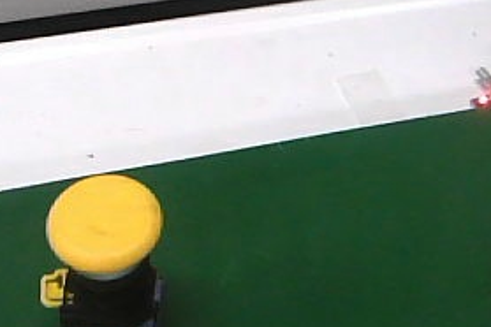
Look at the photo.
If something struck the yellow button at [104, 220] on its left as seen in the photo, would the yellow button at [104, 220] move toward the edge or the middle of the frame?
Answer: the middle
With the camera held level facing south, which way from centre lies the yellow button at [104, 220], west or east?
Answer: east
